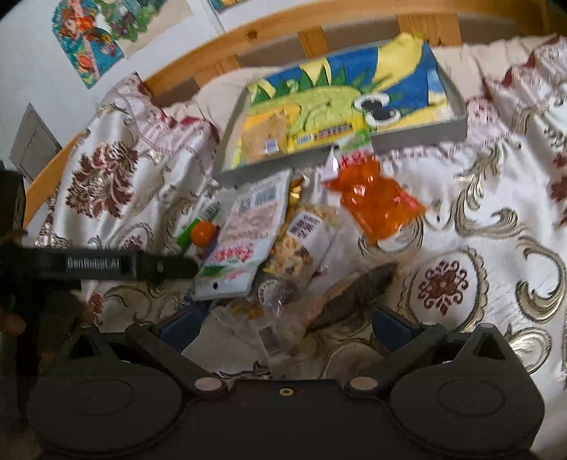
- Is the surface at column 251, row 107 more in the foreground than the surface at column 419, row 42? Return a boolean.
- False
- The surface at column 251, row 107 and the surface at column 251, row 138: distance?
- 13.7 centimeters.
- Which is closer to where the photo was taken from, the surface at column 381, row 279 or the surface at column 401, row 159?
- The surface at column 381, row 279.
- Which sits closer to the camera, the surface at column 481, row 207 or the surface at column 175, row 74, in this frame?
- The surface at column 481, row 207.
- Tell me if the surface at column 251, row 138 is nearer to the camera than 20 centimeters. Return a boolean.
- False
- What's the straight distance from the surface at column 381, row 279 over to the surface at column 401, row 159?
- 15.5 centimeters.
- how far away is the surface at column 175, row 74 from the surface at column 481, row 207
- 65.0 centimeters.
